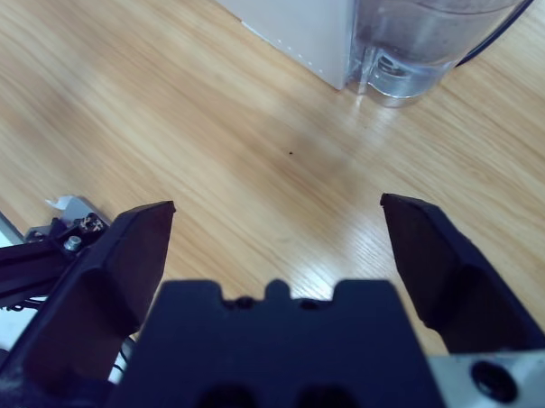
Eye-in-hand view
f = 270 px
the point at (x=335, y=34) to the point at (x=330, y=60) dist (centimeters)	4.0
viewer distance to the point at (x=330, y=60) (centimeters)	21.6
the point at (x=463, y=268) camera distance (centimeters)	7.0
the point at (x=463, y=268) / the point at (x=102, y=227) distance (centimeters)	34.6
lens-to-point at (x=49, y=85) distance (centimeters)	34.4
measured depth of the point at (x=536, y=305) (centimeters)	23.0
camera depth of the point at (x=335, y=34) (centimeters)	17.7
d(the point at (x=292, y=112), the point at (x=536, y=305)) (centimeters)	29.2
